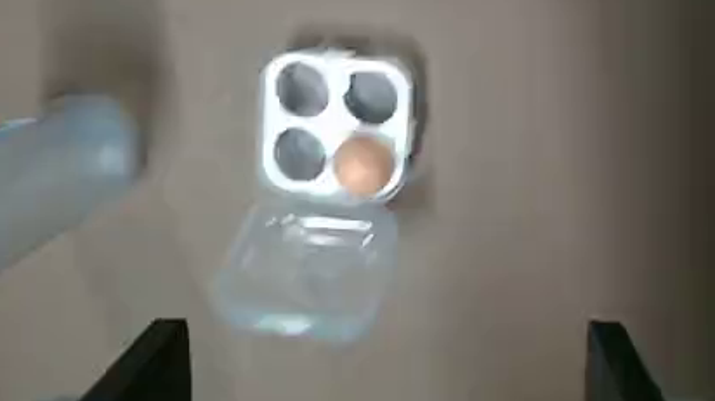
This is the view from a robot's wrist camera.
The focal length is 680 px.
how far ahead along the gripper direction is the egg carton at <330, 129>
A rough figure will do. 32 centimetres
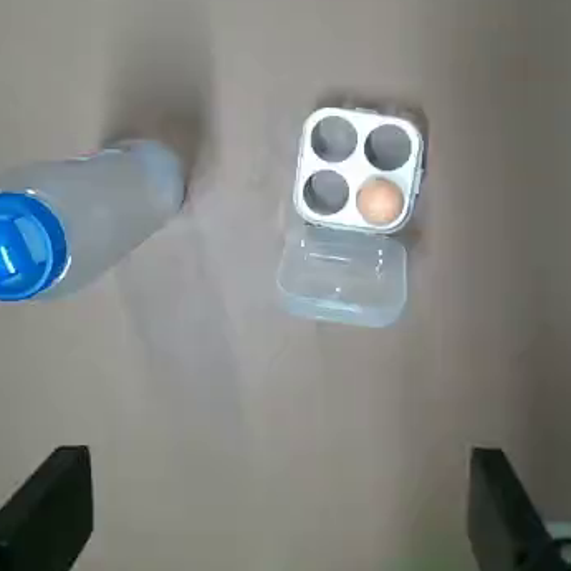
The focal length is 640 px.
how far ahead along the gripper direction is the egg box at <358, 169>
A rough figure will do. 42 centimetres
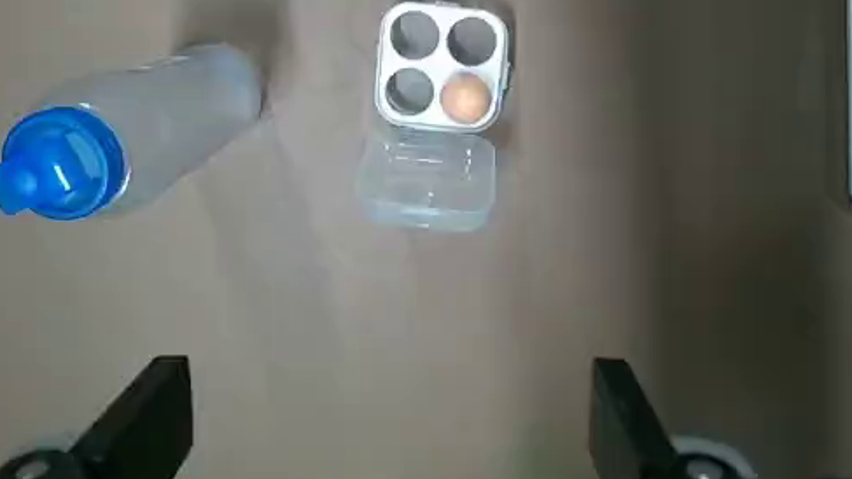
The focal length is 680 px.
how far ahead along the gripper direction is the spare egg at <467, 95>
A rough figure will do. 40 centimetres
